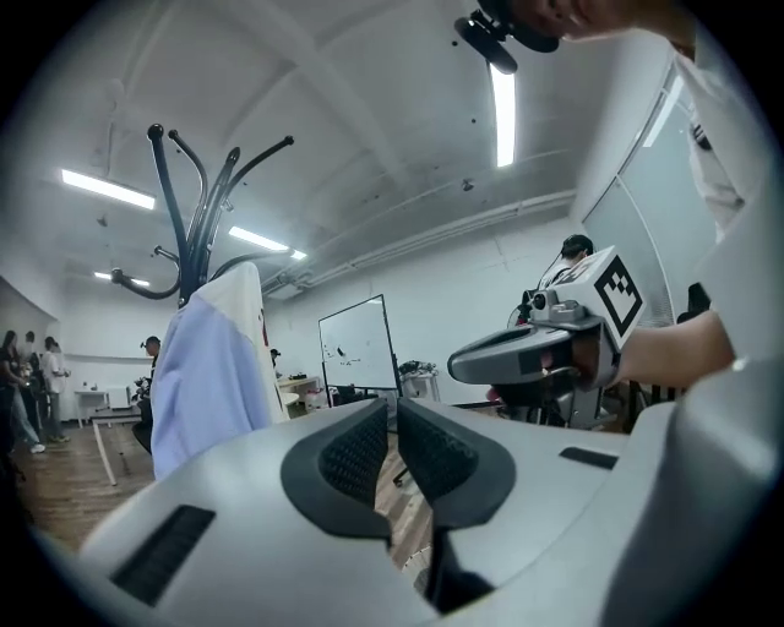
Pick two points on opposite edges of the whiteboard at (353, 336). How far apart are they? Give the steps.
True size ≈ 87.1 cm
Opposite edges: (349, 307), (362, 387)
Size in the image = √((362 − 349)² + (387 − 307)²) = 81 px
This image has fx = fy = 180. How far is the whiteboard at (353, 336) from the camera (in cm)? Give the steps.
Distance = focal length × true size / size in the image = 180 × 87.1 / 81 = 193.6 cm
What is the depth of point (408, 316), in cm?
316.1
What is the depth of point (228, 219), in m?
2.312
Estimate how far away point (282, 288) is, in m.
3.845
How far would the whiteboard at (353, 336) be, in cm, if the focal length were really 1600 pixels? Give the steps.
Distance = focal length × true size / size in the image = 1600 × 87.1 / 81 = 1720.5 cm
